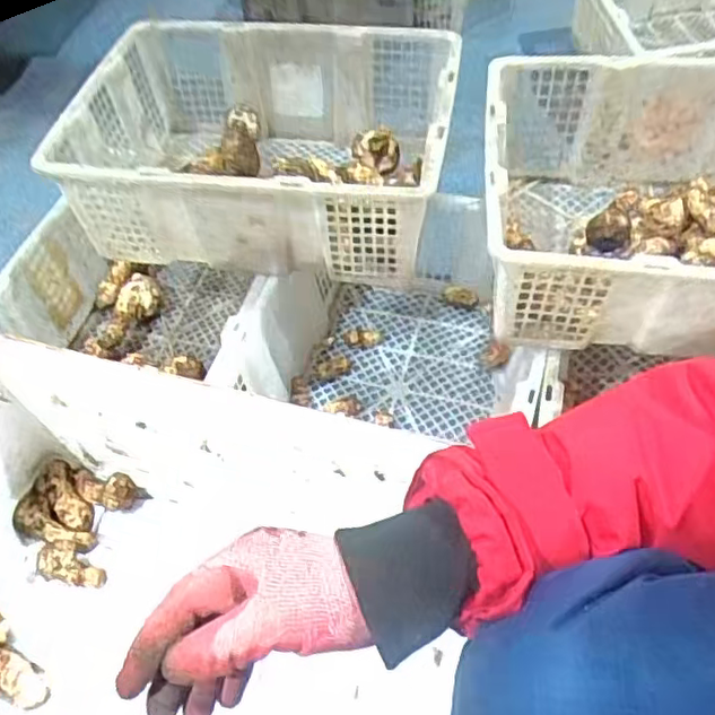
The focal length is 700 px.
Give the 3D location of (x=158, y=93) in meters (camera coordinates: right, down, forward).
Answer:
(-0.297, -0.395, 1.053)

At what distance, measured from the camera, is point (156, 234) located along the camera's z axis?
2.869 ft

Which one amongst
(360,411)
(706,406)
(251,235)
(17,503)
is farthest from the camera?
(360,411)

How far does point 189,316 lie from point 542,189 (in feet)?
1.79

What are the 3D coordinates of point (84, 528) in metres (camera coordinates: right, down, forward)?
(-0.301, 0.188, 0.758)

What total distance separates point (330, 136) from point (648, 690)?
95.4cm

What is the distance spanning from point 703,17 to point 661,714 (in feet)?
4.95

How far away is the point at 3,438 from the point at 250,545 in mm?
494

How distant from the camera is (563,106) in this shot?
898 mm

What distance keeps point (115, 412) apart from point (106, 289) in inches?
18.07

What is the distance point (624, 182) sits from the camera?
932 mm

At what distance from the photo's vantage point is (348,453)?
1.986ft

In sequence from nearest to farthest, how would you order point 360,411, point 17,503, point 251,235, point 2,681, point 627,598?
point 627,598
point 2,681
point 17,503
point 251,235
point 360,411

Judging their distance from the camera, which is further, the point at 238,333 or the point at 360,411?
the point at 360,411

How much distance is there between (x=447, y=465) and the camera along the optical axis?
342 mm

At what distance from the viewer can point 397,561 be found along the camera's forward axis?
0.34 meters

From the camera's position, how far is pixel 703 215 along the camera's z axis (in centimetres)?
80.2

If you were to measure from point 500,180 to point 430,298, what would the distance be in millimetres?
338

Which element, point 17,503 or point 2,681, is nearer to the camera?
point 2,681

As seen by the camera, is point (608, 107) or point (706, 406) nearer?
point (706, 406)

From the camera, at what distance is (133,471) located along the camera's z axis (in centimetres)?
76.2

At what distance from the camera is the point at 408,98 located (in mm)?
1059

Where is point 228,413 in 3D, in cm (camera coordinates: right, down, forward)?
(-11.8, 5.2, 63.5)
